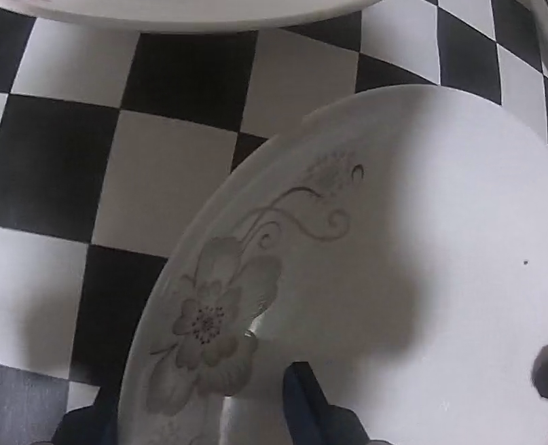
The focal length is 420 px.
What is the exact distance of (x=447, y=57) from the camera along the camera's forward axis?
0.558 ft

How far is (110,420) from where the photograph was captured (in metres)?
0.082

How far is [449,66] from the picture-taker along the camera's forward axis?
17.0cm

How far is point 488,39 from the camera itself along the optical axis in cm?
18.1

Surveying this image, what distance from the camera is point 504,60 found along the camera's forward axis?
182 mm

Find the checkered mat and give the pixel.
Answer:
[0,181]

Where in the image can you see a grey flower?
(210, 323)

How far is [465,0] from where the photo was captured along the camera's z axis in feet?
0.586
